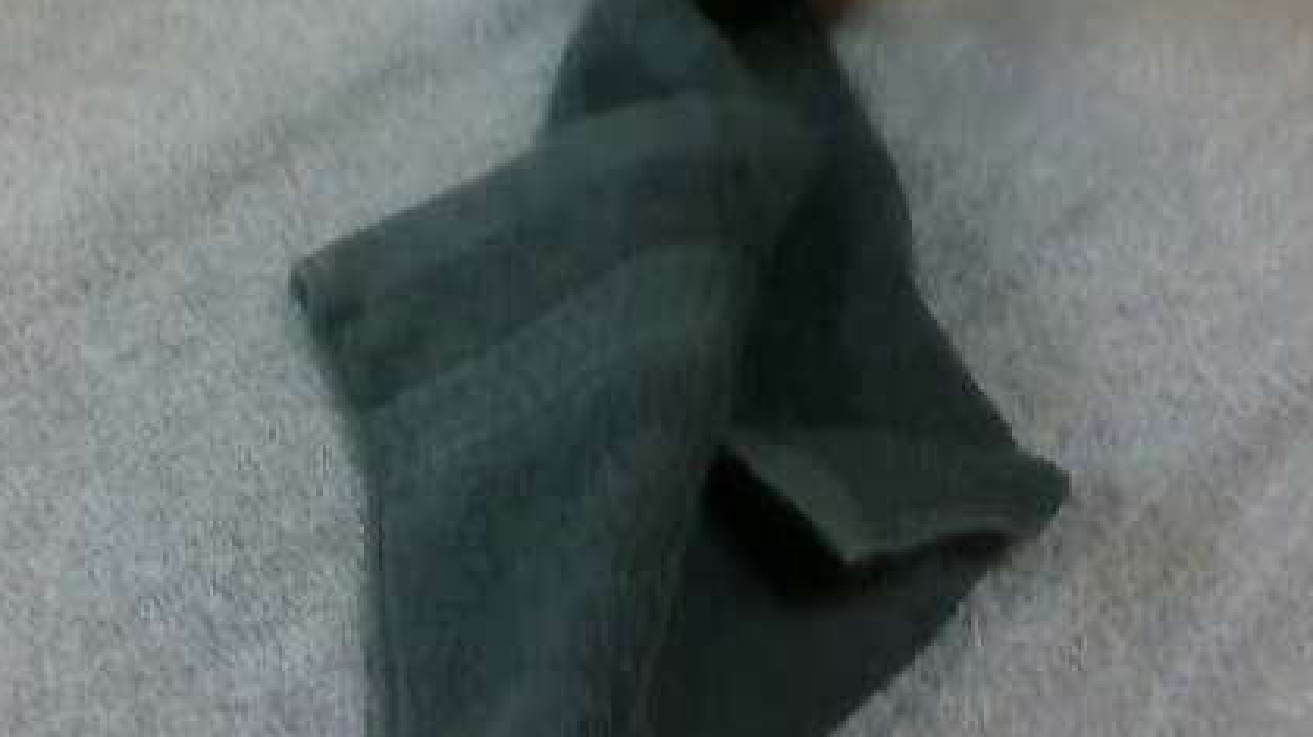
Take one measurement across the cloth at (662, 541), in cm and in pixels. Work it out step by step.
Actual size ≈ 14.6 cm
Endpoints: (370, 557), (1042, 522)
Apparent size = √((1042 - 370)² + (557 - 522)²) = 673 px
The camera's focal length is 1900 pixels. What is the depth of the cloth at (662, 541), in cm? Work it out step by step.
Distance = focal length · actual size / apparent size = 1900 · 14.6 / 673 = 41.2 cm
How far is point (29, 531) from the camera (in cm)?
38.8
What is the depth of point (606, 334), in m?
0.42
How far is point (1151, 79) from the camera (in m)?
0.49
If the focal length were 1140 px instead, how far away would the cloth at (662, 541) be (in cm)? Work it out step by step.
Distance = focal length · actual size / apparent size = 1140 · 14.6 / 673 = 24.7 cm
